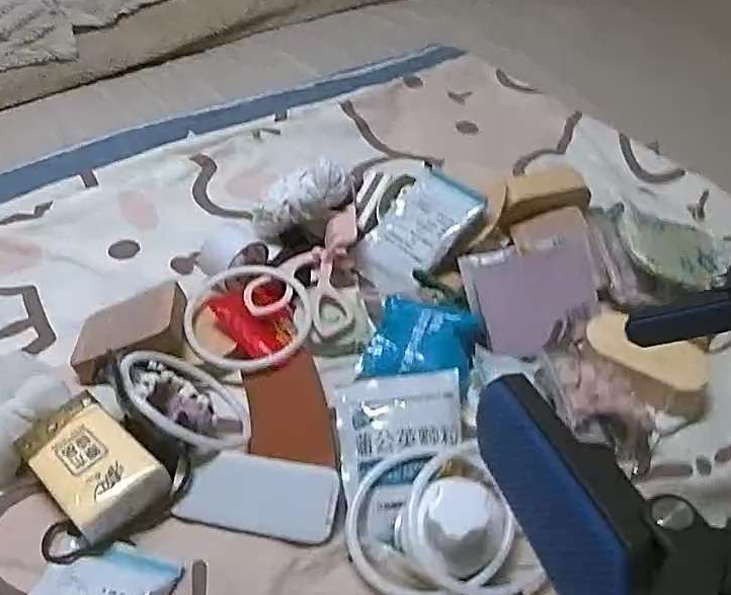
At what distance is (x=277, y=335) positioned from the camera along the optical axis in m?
0.371

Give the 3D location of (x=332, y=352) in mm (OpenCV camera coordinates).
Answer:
(-19, 33, 374)

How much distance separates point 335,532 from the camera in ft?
0.987

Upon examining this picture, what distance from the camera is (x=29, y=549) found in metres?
0.264

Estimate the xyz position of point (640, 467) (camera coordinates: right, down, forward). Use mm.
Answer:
(164, 103, 332)

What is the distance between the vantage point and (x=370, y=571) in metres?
0.283

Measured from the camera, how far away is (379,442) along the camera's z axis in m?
0.328

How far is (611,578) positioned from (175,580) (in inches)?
9.92

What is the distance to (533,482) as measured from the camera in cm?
9.9

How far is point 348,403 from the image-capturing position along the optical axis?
13.38 inches

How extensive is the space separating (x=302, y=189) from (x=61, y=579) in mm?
299

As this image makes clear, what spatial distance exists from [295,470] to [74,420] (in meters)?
0.119

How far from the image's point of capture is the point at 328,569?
11.31 inches

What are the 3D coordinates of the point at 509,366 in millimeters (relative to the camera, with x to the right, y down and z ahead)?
(88, 43, 369)

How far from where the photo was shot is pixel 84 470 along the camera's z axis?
28.0cm
